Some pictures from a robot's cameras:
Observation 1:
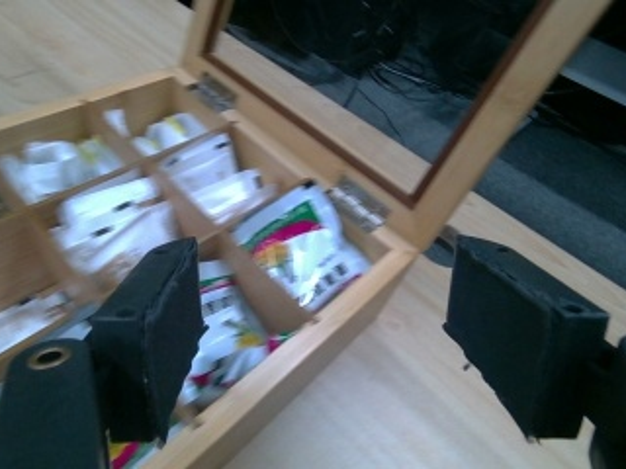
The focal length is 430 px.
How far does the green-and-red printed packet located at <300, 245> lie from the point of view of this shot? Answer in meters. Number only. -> 0.251
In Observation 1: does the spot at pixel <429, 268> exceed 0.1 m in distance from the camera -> yes
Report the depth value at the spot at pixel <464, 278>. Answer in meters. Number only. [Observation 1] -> 0.092
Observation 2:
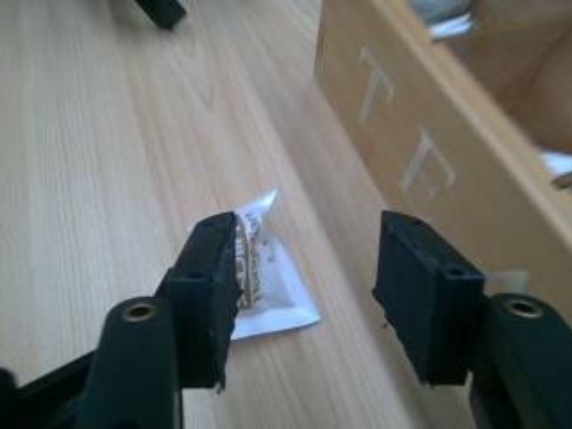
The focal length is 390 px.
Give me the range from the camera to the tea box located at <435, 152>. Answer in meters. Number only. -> 0.150
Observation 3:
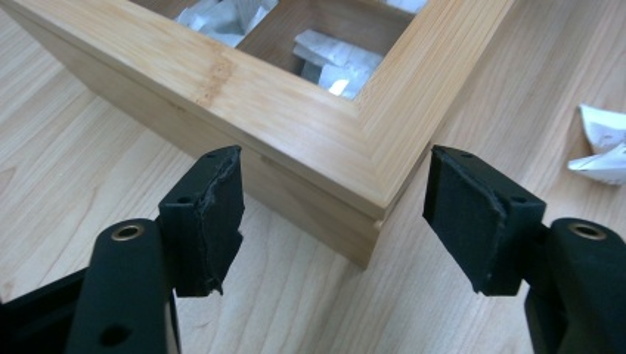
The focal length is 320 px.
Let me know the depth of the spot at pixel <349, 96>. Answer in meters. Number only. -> 0.136
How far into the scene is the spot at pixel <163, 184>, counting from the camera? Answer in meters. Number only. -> 0.190
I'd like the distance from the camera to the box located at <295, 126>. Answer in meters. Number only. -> 0.095
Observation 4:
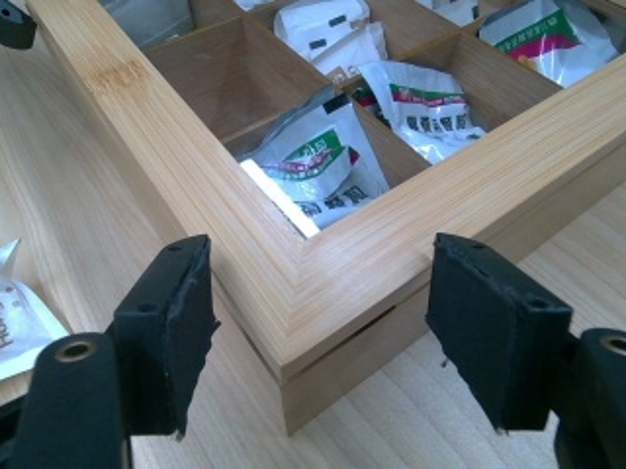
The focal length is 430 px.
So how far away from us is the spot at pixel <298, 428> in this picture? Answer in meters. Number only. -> 0.164
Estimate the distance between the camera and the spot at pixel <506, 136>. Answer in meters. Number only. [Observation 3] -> 0.182
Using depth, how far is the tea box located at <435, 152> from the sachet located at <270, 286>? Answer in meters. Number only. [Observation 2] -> 0.084
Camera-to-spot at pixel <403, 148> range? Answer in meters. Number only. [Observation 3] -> 0.090
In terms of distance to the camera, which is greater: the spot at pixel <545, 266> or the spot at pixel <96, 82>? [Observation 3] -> spot at pixel <96, 82>
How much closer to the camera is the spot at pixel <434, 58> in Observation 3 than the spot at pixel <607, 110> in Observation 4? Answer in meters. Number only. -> 0.033
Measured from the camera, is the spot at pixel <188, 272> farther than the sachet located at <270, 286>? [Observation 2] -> no
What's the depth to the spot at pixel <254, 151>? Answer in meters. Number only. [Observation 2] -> 0.213
